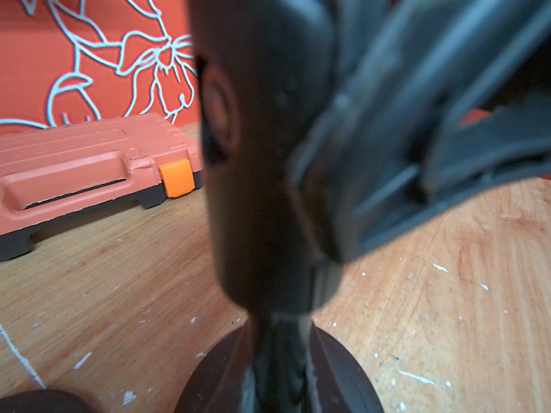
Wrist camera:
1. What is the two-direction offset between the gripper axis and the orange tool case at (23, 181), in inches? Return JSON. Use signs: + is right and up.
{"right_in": -9.6, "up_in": 0.1}
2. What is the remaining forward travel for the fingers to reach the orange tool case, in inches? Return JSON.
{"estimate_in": 5.6}
